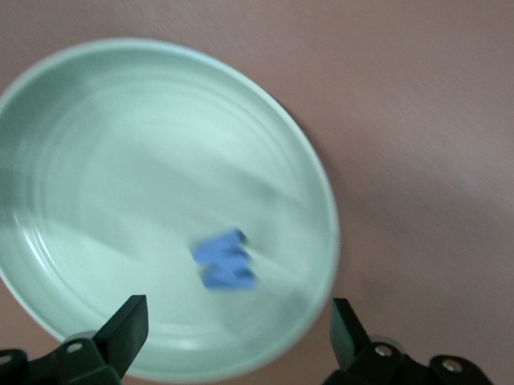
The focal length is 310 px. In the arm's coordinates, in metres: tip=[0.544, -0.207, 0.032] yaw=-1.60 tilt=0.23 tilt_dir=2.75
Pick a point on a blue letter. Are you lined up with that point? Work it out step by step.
Blue letter: at (225, 261)
Spot straight below the gripper: (246, 281)
Offset right in the picture ≈ -0.012 m
Offset up in the picture ≈ 0.015 m
Picture right, in the arm's axes = (cos(yaw), sin(yaw)) = (cos(-1.60), sin(-1.60)) = (-0.029, -1.000)
Picture up, in the arm's axes = (-sin(yaw), cos(yaw)) = (1.000, -0.029)
Move = offset right × picture right + offset up × picture up = -0.012 × (-0.029, -1.000) + 0.015 × (1.000, -0.029) = (0.015, 0.012) m
Goal = tip + move = (0.544, -0.207) + (0.015, 0.012) = (0.559, -0.195) m
Distance to move = √(0.015² + 0.012²) = 0.019 m
Lined up (within 0.02 m)? 0.019 < 0.02, so yes
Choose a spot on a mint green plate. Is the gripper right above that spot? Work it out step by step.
Mint green plate: at (96, 145)
Spot straight below the gripper: (246, 281)
Offset right in the picture ≈ -0.086 m
Offset up in the picture ≈ 0.085 m
Picture right, in the arm's axes = (cos(yaw), sin(yaw)) = (cos(-1.60), sin(-1.60)) = (-0.029, -1.000)
Picture up, in the arm's axes = (-sin(yaw), cos(yaw)) = (1.000, -0.029)
Move = offset right × picture right + offset up × picture up = -0.086 × (-0.029, -1.000) + 0.085 × (1.000, -0.029) = (0.087, 0.084) m
Goal = tip + move = (0.544, -0.207) + (0.087, 0.084) = (0.631, -0.123) m
Distance to move = √(0.087² + 0.084²) = 0.121 m
Lined up (within 0.02 m)? 0.121 ≥ 0.02, so no
